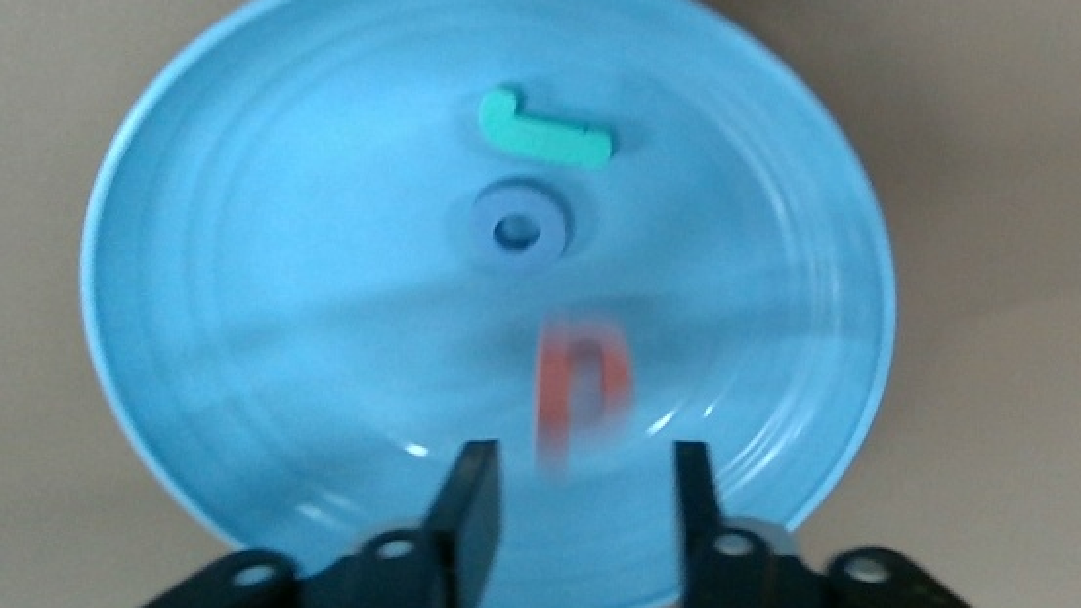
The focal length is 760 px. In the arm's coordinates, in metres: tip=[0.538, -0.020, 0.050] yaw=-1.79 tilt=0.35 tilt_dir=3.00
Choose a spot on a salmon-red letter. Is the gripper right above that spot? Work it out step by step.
Salmon-red letter: at (581, 393)
Spot straight below the gripper: (588, 343)
Error right in the image ≈ -0.003 m
Error up in the image ≈ -0.017 m
Image right, in the arm's axes = (cos(yaw), sin(yaw)) = (cos(-1.79), sin(-1.79)) = (-0.217, -0.976)
Image up, in the arm's axes = (-sin(yaw), cos(yaw)) = (0.976, -0.217)
Move = error right * image right + error up * image up = -0.003 * (-0.217, -0.976) + (-0.017) * (0.976, -0.217) = (-0.016, 0.007) m
Target = tip + move = (0.538, -0.020) + (-0.016, 0.007) = (0.522, -0.013) m
Distance to move = sqrt((-0.016)^2 + 0.007^2) = 0.017 m
Lined up (within 0.02 m)? 0.017 < 0.02, so yes
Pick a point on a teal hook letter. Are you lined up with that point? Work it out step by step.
Teal hook letter: at (544, 133)
Spot straight below the gripper: (588, 343)
Error right in the image ≈ -0.009 m
Error up in the image ≈ 0.063 m
Image right, in the arm's axes = (cos(yaw), sin(yaw)) = (cos(-1.79), sin(-1.79)) = (-0.217, -0.976)
Image up, in the arm's axes = (-sin(yaw), cos(yaw)) = (0.976, -0.217)
Move = error right * image right + error up * image up = -0.009 * (-0.217, -0.976) + 0.063 * (0.976, -0.217) = (0.063, -0.005) m
Target = tip + move = (0.538, -0.020) + (0.063, -0.005) = (0.601, -0.025) m
Distance to move = sqrt(0.063^2 + (-0.005)^2) = 0.063 m
Lined up (within 0.02 m)? 0.063 >= 0.02, so no
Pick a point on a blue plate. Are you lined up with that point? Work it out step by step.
Blue plate: at (255, 266)
Spot straight below the gripper: (588, 343)
Error right in the image ≈ -0.086 m
Error up in the image ≈ 0.028 m
Image right, in the arm's axes = (cos(yaw), sin(yaw)) = (cos(-1.79), sin(-1.79)) = (-0.217, -0.976)
Image up, in the arm's axes = (-sin(yaw), cos(yaw)) = (0.976, -0.217)
Move = error right * image right + error up * image up = -0.086 * (-0.217, -0.976) + 0.028 * (0.976, -0.217) = (0.046, 0.078) m
Target = tip + move = (0.538, -0.020) + (0.046, 0.078) = (0.584, 0.058) m
Distance to move = sqrt(0.046^2 + 0.078^2) = 0.091 m
Lined up (within 0.02 m)? 0.091 >= 0.02, so no
